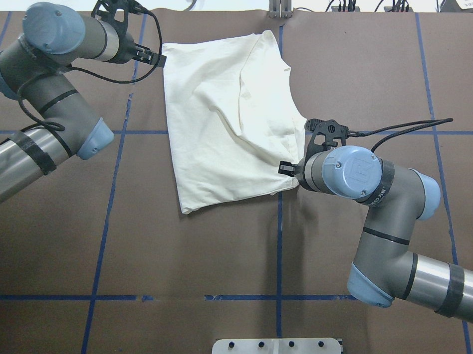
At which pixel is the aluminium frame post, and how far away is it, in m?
(279, 6), 0.990 m
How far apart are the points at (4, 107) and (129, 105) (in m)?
0.318
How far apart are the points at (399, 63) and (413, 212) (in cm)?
58.8
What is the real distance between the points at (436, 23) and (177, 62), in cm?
75.3
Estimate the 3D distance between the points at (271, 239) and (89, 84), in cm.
65.1
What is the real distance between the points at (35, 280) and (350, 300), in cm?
68.8
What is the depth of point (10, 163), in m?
0.548
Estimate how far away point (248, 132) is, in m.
0.862
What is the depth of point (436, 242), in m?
0.799
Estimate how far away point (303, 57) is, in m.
0.984
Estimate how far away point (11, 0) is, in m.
1.186
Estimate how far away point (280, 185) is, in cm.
82.4
